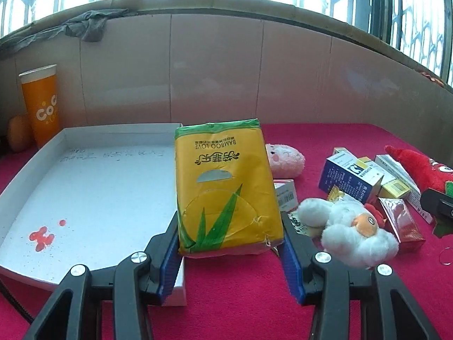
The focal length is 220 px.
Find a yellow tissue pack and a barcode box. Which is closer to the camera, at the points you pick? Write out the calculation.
Yellow tissue pack: at (228, 212), depth ~ 10.0 cm
Barcode box: at (285, 190), depth ~ 23.6 cm
Depths: 10.0 < 23.6
Closer: yellow tissue pack
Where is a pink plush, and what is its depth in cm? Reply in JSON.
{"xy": [287, 161], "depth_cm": 29.6}
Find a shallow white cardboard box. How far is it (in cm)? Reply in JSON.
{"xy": [107, 181], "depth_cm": 27.6}
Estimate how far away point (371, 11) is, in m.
0.57
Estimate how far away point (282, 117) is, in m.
0.52
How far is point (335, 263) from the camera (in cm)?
7.2
